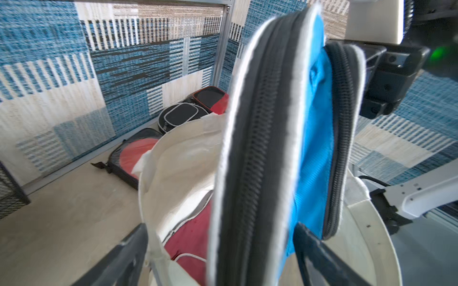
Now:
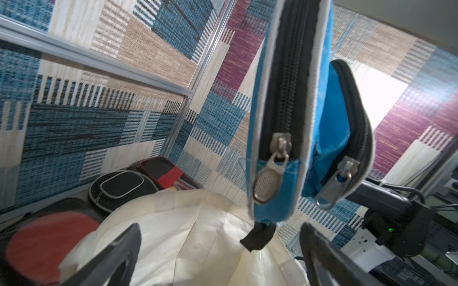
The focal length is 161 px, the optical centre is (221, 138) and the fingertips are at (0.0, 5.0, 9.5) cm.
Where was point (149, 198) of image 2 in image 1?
[196, 122]
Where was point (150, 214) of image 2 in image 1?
[200, 136]
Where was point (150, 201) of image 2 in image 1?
[198, 125]
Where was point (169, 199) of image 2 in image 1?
[214, 122]
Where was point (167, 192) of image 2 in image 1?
[211, 116]
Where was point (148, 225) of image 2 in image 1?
[199, 145]
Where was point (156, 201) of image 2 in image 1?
[202, 124]
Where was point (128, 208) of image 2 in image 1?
[179, 132]
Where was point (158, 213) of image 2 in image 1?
[206, 135]
